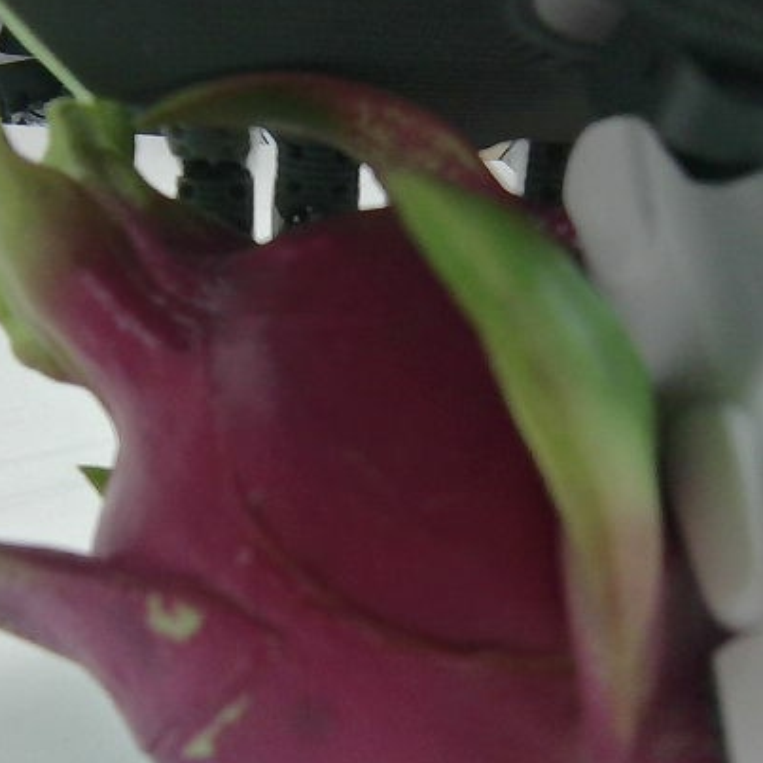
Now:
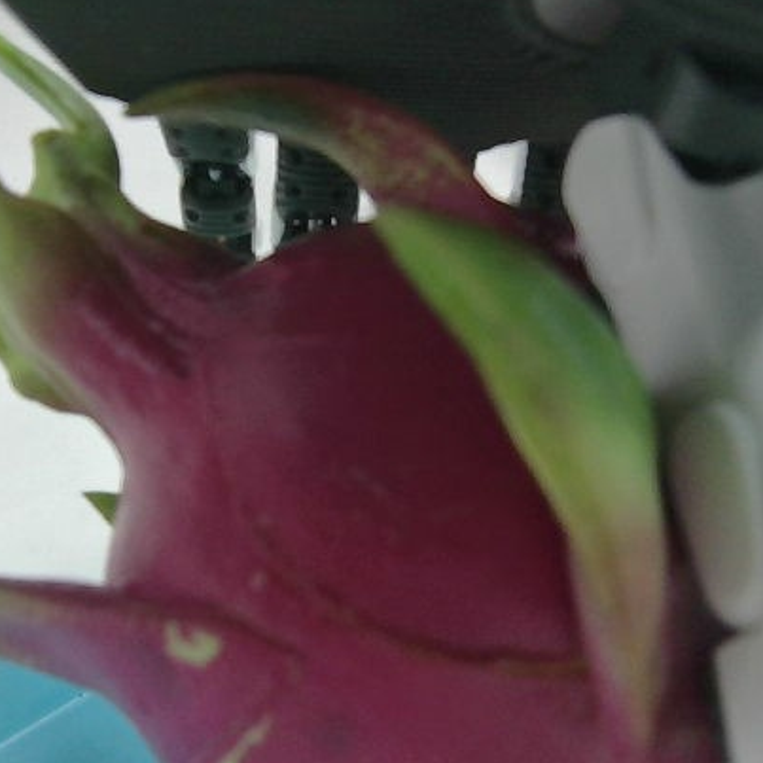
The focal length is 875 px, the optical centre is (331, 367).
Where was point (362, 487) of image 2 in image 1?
moved
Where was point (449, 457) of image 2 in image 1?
moved
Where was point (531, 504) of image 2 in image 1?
moved
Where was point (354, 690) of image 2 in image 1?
moved
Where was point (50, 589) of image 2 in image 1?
on the gripper
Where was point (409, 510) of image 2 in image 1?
moved
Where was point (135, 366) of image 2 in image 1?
moved
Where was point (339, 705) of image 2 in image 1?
moved
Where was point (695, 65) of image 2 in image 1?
on the gripper
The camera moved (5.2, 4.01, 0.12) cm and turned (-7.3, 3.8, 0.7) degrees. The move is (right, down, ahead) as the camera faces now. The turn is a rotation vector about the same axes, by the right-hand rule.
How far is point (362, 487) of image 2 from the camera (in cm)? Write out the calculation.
In image 1: it moved, so can't triangulate
Depth ≈ 9.1 cm
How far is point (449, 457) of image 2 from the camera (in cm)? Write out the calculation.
In image 1: it moved, so can't triangulate
Depth ≈ 9.1 cm
